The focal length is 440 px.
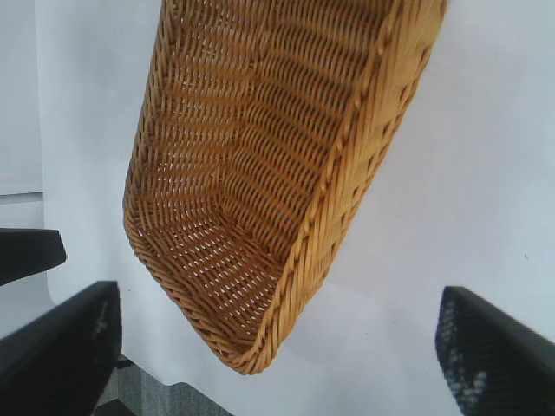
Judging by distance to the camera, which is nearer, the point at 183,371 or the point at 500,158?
the point at 500,158

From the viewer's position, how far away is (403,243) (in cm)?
28.7

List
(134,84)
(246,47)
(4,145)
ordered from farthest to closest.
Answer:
(4,145) → (134,84) → (246,47)

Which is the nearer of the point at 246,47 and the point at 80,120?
the point at 246,47

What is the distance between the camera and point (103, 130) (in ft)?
1.790

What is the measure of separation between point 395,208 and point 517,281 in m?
0.080

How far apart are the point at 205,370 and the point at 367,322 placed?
20.6 centimetres

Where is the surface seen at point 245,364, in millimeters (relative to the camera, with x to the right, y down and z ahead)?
(-20, 98, 264)

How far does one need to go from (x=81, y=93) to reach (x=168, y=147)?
29.8 cm

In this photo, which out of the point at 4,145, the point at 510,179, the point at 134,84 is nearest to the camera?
the point at 510,179

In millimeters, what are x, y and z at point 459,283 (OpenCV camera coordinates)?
(106, 51, 265)

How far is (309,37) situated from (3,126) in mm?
552

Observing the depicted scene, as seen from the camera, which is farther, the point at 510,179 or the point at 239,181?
the point at 239,181

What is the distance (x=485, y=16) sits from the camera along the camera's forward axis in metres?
0.250

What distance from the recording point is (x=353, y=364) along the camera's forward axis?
31.7 centimetres

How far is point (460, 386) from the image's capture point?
11.0cm

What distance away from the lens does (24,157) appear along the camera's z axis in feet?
2.300

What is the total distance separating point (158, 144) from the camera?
34.3 cm

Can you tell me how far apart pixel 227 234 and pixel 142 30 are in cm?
25.1

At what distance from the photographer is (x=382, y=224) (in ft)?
0.972

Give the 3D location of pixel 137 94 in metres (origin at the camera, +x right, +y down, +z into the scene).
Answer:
(-0.157, -0.115, 0.490)

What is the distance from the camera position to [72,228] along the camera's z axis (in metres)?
0.619

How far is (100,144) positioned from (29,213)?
27.3 cm
